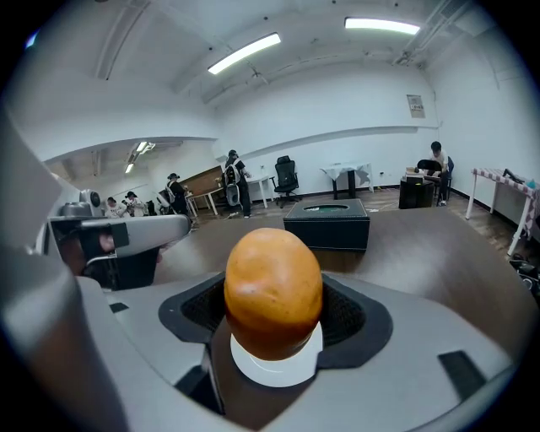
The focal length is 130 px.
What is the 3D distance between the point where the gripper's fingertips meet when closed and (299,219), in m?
0.23

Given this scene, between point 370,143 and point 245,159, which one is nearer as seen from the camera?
point 370,143

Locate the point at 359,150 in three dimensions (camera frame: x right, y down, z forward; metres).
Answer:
(2.146, -1.492, 2.596)

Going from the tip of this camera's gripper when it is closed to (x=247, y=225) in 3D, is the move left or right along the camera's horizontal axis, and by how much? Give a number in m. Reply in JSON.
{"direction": "left", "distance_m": 0.105}

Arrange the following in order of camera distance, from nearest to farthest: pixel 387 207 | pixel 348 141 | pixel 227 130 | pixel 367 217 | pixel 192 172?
pixel 367 217, pixel 387 207, pixel 348 141, pixel 227 130, pixel 192 172

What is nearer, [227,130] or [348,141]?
[348,141]

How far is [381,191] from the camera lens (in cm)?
257.2

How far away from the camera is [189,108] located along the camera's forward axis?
8.040 feet

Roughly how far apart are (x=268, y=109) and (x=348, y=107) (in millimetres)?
2004

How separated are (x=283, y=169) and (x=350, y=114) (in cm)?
218.1

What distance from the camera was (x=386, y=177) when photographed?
2.56 meters

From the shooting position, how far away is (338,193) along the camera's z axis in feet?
10.07

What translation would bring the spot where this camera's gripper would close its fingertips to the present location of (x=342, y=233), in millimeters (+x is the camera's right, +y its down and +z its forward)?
(179, -2, 174)

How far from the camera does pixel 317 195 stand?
11.130 ft

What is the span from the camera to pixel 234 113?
10.404 ft

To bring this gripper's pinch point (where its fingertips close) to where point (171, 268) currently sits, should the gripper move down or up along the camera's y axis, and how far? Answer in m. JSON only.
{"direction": "down", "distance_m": 0.164}

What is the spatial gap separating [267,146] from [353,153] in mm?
2268

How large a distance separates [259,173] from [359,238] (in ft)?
12.23

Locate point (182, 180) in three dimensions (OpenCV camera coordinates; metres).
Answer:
(-3.967, -1.391, 5.052)

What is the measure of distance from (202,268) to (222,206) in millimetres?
4519

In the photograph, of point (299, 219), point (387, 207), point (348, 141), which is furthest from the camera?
point (348, 141)

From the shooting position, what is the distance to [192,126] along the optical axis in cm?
263.3

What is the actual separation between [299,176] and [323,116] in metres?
1.64

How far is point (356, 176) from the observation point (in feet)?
9.20

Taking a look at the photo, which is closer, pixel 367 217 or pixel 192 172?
pixel 367 217

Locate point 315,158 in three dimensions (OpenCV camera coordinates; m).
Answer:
(1.137, -1.377, 3.061)

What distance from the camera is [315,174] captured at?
321.6cm
